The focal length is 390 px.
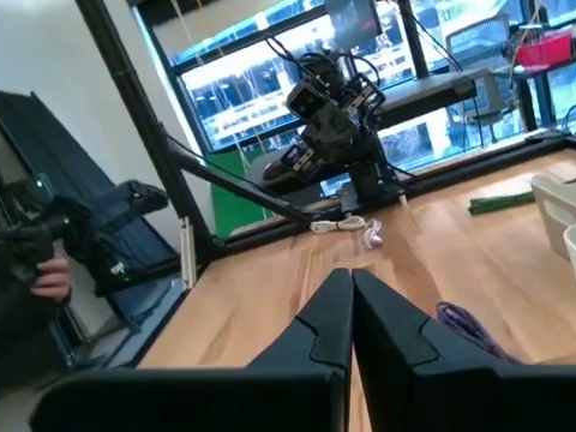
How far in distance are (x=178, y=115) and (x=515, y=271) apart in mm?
3296

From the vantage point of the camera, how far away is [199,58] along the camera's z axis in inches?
128.57

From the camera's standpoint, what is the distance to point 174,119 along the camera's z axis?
334.1cm

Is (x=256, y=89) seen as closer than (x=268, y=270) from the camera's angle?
No

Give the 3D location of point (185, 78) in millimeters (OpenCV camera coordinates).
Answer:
(-861, -1165, 3353)

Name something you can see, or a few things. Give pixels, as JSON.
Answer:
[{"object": "person", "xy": [41, 282]}]

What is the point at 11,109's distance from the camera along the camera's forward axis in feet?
7.963

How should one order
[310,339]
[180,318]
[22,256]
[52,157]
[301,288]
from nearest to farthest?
1. [310,339]
2. [301,288]
3. [180,318]
4. [22,256]
5. [52,157]

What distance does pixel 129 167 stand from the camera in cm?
315.1

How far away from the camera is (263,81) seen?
10.770ft

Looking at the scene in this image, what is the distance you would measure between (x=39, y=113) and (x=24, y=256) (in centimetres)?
238.7

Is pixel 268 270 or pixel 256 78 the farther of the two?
pixel 256 78

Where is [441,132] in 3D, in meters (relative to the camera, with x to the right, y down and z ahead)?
(1.210, -0.659, 2.972)

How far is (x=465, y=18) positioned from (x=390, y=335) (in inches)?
140.78

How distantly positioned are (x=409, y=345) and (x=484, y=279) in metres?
0.408

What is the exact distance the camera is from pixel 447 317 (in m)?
0.359

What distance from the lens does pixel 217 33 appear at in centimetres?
315.6

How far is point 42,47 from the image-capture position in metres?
2.738
